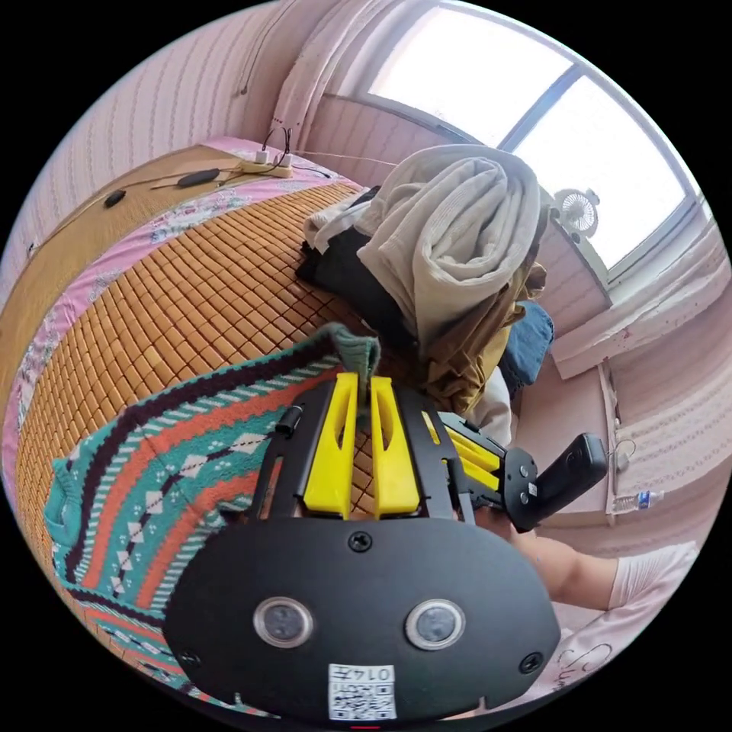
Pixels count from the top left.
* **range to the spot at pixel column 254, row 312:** 346 millimetres
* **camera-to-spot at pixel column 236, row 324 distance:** 326 millimetres
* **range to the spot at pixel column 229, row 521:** 195 millimetres
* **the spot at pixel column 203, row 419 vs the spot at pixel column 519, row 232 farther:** the spot at pixel column 203, row 419
